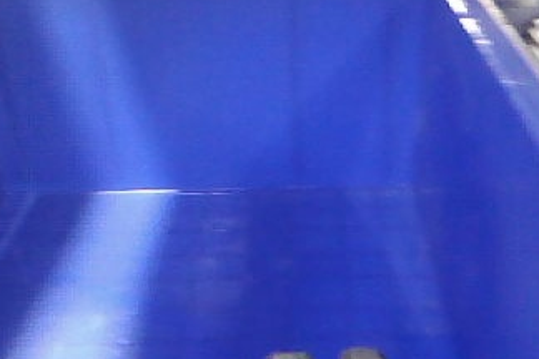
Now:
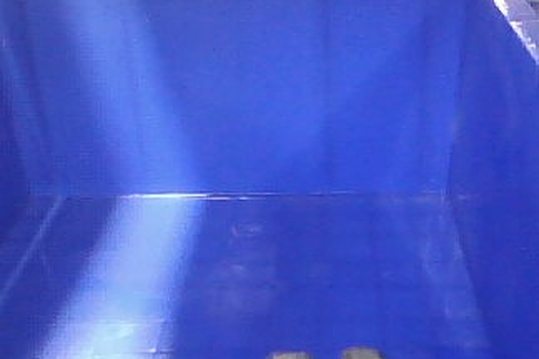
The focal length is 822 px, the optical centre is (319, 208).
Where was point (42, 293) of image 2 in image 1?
[14, 288]
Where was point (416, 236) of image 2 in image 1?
[383, 229]
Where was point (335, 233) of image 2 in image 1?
[304, 227]
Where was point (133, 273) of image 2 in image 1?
[105, 268]
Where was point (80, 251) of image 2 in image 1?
[52, 247]
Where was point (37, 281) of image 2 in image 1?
[9, 277]
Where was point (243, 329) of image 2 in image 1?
[213, 321]
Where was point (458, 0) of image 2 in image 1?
out of view
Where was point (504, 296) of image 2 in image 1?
[465, 284]
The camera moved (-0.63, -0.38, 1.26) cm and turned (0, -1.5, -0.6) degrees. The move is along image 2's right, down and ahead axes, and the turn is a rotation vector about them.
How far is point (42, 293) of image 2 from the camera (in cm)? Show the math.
In image 1: (14, 288)
Lens distortion: small
Corrected for the turn = (14, 288) rotated by (0, 1.5, 0.6) degrees = (37, 284)
Parallax in y = 284 - 293 = -9 px, too small to triangulate
Depth by eye ≈ 50.7 cm
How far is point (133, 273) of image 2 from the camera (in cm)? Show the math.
In image 1: (105, 268)
Lens distortion: small
Corrected for the turn = (105, 268) rotated by (0, 1.5, 0.6) degrees = (127, 265)
Parallax in y = 265 - 273 = -8 px, too small to triangulate
Depth by eye ≈ 52.5 cm
